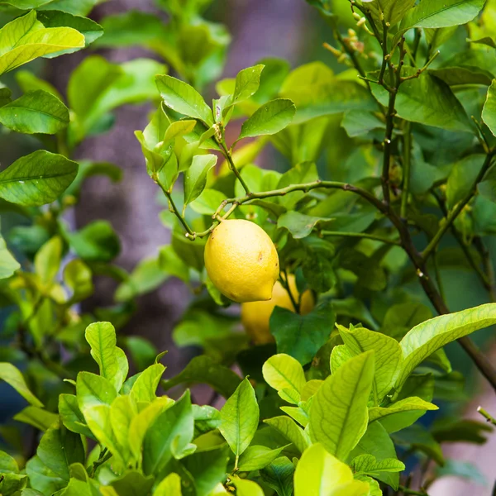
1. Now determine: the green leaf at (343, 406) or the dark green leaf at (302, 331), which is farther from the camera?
The dark green leaf.
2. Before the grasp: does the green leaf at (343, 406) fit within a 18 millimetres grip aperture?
No.
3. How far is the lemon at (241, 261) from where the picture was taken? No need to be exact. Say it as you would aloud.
Eight hundred twenty-nine millimetres.
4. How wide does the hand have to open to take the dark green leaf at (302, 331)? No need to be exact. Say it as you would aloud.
Fifty-nine millimetres.
